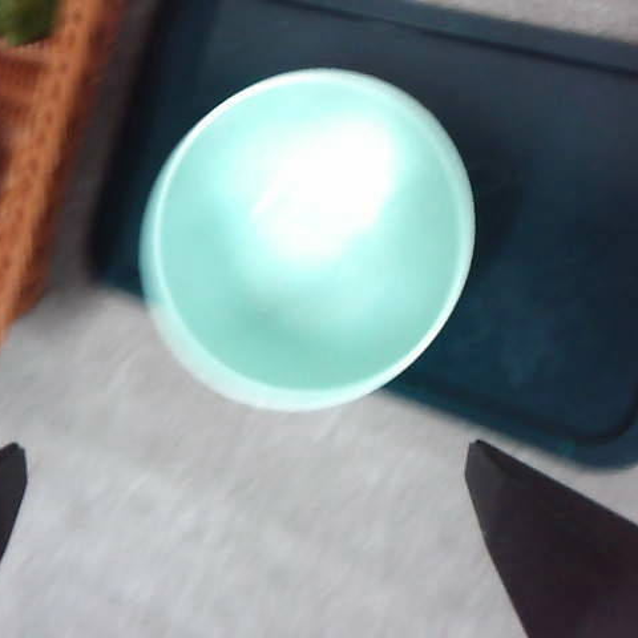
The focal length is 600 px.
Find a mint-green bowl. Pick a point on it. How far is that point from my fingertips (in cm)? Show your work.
Where the fingertips would meet: at (251, 461), depth ≈ 12.3 cm
Mint-green bowl: at (309, 239), depth ≈ 27.4 cm
Forward = object depth - fingertip depth = 27.4 - 12.3 = 15.1 cm
Right of the fingertips ≈ 2.8 cm
Down from the fingertips ≈ -6.5 cm
Distance = √(forward² + right² + down²) = √(15.1² + 2.8² + (-6.5)²) = 16.7 cm
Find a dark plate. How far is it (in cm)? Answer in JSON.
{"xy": [554, 266], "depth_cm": 24.7}
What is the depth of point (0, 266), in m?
0.254
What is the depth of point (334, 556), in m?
0.276
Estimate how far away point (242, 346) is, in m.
0.245
